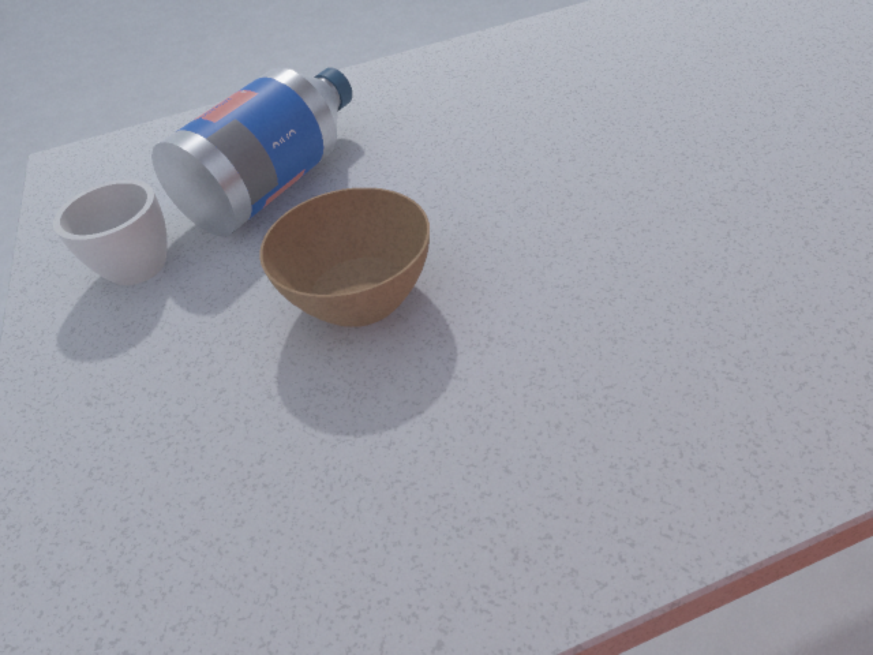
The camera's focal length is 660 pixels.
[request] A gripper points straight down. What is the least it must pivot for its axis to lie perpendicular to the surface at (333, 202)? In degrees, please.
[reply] 79
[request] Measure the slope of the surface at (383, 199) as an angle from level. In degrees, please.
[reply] 79
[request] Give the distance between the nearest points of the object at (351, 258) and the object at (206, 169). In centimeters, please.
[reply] 5.1
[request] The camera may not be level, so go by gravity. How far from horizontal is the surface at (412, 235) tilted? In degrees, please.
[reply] 66
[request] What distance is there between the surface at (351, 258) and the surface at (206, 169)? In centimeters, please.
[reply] 10.1
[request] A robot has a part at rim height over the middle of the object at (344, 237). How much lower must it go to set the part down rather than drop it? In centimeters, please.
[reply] 3.8
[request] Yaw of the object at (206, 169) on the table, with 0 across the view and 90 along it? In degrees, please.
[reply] 57
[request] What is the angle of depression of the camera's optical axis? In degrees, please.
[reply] 46
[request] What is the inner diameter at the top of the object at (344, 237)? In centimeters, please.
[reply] 9.0
